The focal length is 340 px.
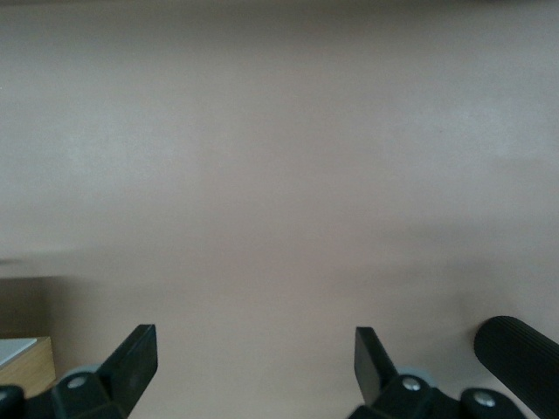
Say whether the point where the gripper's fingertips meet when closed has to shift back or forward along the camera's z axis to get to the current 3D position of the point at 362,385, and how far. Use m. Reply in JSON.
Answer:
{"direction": "back", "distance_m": 0.027}

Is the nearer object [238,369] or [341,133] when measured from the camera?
[341,133]

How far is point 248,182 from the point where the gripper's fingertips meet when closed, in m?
0.38

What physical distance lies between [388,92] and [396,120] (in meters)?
0.04

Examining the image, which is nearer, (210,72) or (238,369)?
(210,72)

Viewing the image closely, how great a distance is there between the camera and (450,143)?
0.52 m

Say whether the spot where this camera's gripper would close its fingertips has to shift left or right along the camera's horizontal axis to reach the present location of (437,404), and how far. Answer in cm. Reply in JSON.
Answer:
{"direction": "right", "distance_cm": 5.7}

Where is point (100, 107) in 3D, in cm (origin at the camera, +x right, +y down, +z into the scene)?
(-27.8, -15.9, 51.6)

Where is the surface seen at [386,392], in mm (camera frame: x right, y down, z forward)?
(32, 56, 103)

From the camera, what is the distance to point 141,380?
135mm

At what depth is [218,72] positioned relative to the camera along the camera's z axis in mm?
509

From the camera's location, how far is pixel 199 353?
1.844 feet

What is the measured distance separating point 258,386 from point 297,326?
0.408ft

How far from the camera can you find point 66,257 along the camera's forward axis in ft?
1.78

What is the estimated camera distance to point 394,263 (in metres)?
0.54

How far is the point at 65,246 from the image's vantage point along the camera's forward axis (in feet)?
1.77

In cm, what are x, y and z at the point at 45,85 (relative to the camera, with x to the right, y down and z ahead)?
(-36.1, -19.3, 51.2)

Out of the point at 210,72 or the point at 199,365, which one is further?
the point at 199,365

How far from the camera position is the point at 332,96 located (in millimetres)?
513

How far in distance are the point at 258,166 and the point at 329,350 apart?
0.33 metres

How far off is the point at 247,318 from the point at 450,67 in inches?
19.84

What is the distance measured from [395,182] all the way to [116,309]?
0.50m

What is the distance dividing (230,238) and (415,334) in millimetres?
344

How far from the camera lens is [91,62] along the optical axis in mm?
508

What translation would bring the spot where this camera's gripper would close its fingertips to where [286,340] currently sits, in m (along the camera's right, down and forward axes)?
(0.018, 0.154, 0.395)
